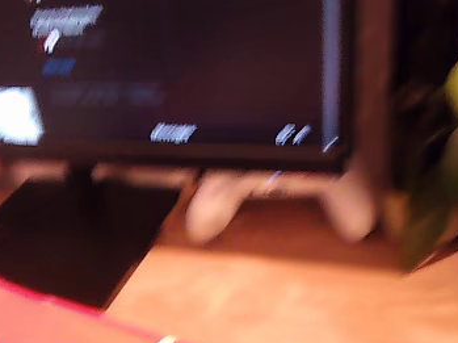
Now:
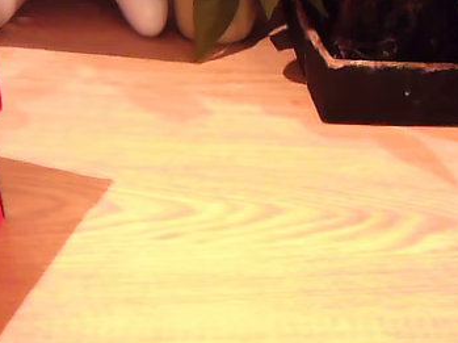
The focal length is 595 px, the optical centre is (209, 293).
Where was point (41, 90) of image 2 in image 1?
[254, 315]
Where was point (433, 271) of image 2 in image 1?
out of view
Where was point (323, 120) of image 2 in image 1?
out of view
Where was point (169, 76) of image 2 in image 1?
[376, 295]
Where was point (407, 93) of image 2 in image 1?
out of view
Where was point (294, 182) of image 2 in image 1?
out of view
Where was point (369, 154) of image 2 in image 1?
out of view
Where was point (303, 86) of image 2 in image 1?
out of view
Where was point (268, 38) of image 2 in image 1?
out of view
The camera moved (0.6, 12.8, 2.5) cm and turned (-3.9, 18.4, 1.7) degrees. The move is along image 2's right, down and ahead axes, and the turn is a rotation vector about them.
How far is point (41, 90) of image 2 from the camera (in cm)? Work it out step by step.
Same point in image 1: (254, 315)
Lens distortion: small
Without the rotation = (254, 315) rotated by (3.9, -18.4, -1.7) degrees = (60, 276)
Shift in y = 276 - 90 = 186 px
Pixels from centre = 276 - 293 = -17 px
Depth = (focal length × move down - pixels from centre × move ahead) / shift = (595 × 12.8 - (-17) × 2.5) / 186 = (7616 - (-42.5)) / 186 = 7658.5 / 186 = 41.2 cm
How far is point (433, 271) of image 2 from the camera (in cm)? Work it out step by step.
Same point in image 1: out of view, so can't triangulate
Estimated depth ≈ 29.4 cm
